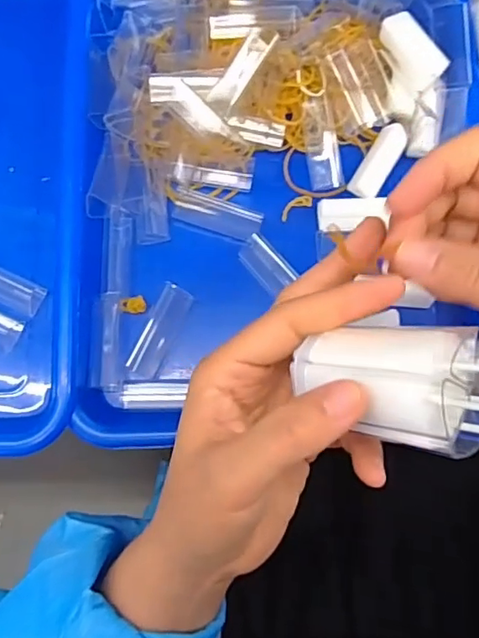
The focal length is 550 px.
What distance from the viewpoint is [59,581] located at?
0.254m

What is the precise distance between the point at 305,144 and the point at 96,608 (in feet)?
0.904

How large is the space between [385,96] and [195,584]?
29.4 centimetres

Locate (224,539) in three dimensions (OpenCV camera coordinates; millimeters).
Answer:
(-6, 80, 199)

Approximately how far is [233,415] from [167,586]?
0.259 ft

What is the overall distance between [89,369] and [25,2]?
0.252m

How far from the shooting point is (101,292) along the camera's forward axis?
318 mm

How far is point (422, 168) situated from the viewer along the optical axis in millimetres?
209

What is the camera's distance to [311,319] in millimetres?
210

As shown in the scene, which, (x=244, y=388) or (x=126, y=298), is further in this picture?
(x=126, y=298)

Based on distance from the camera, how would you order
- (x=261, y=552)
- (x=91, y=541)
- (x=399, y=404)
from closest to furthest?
(x=399, y=404), (x=261, y=552), (x=91, y=541)

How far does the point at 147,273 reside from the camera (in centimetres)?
33.7

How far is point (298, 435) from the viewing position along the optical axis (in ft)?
0.599

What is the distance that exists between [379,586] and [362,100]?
314 millimetres

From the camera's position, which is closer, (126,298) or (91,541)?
(91,541)

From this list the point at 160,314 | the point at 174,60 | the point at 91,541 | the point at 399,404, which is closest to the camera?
the point at 399,404

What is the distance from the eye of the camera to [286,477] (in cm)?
23.9

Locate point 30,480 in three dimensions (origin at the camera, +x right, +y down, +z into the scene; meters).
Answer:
(-0.509, 0.394, 1.316)

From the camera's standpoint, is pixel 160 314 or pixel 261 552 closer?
pixel 261 552

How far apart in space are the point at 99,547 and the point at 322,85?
0.297 metres

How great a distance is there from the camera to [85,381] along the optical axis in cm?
30.0

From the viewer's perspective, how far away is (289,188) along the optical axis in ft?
1.137

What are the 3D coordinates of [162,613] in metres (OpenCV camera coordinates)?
(-0.034, 0.127, 0.235)
